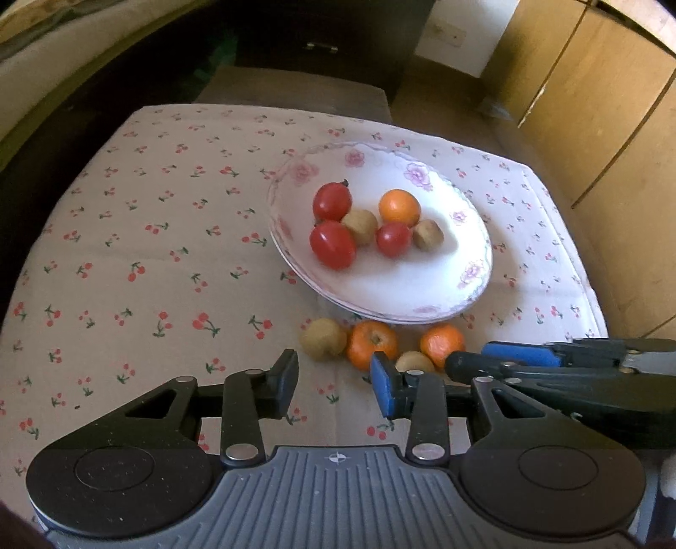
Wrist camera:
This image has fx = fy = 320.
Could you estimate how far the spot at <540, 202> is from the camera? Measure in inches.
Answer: 14 inches
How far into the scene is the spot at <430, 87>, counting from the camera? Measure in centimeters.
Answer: 114 centimeters
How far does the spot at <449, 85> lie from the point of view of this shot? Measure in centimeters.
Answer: 115 centimeters
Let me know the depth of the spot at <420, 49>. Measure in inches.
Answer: 41 inches
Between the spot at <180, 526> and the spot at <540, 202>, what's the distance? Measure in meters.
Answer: 0.47 meters
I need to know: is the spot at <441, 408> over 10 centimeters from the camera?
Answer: no
